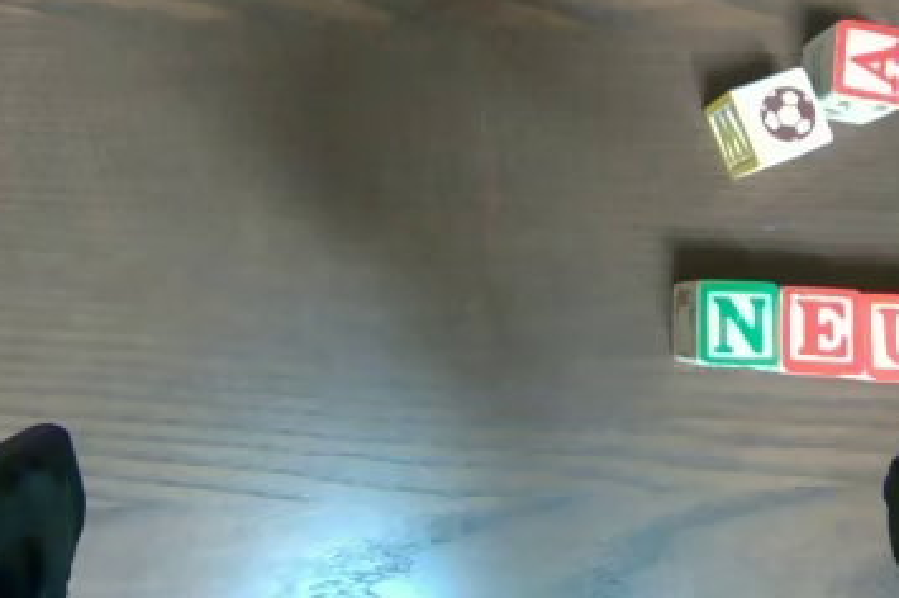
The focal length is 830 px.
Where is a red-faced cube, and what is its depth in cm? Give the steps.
Position in the image: (862, 54)
Edge pixels: (858, 21), (858, 122)
Apparent span = 122 - 21 = 101 px
Actual span ~ 3.9 cm
Distance from the camera = focal length * actual span / apparent span = 830 * 3.9 / 101 = 32.0 cm
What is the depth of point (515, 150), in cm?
32.1
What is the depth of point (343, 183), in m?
0.314
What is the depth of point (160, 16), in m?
0.320
